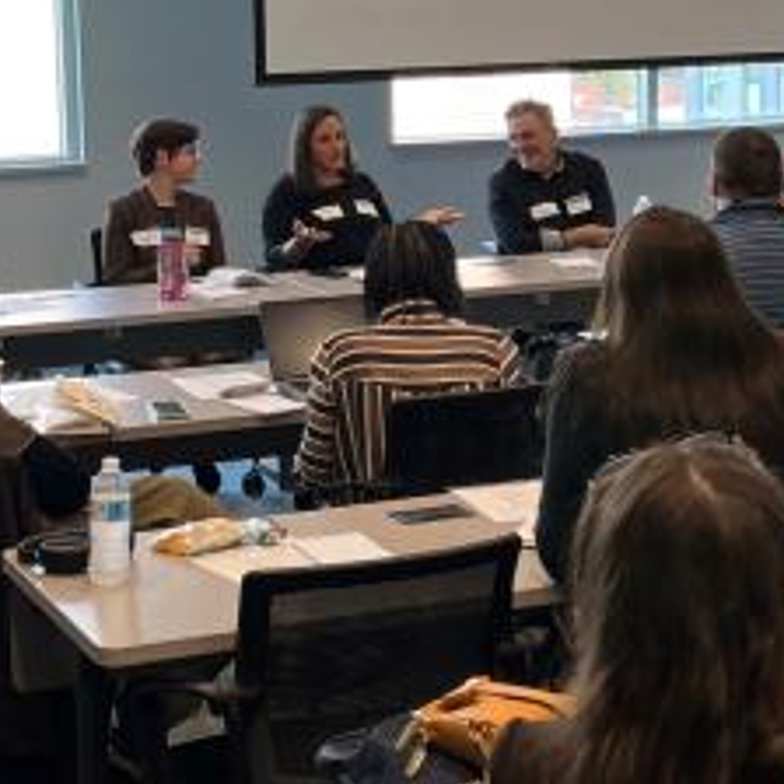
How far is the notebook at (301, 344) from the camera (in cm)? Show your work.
Endpoints: (302, 298), (302, 398)
Real size ≈ 25.8 cm
Apparent size = 398 − 298 = 100 px
Focal length ≈ 1930 px
Depth = focal length × real size ÷ apparent size = 1930 × 25.8 ÷ 100 = 497.9 cm
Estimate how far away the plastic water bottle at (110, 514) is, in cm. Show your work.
Endpoints: (110, 458), (110, 585)
Real size ≈ 20.7 cm
Apparent size = 585 − 458 = 127 px
Depth = focal length × real size ÷ apparent size = 1930 × 20.7 ÷ 127 = 314.6 cm
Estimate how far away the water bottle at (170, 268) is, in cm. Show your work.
Endpoints: (172, 226), (172, 301)
Real size ≈ 23.0 cm
Apparent size = 301 − 226 = 75 px
Depth = focal length × real size ÷ apparent size = 1930 × 23.0 ÷ 75 = 591.9 cm
